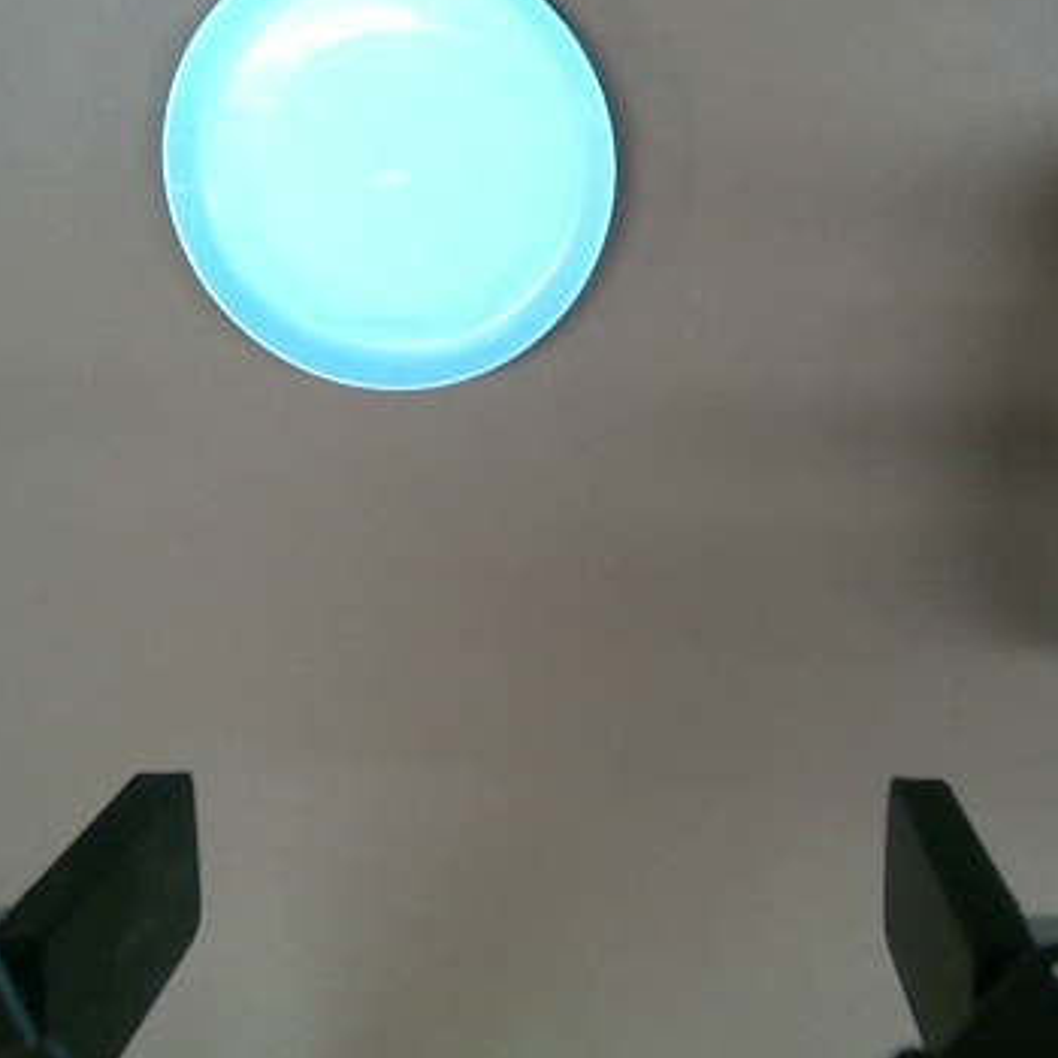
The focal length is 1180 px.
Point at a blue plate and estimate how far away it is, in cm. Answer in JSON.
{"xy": [385, 137], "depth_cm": 48.8}
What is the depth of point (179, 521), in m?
0.538
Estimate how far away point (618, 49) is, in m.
0.487
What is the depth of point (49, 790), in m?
0.574
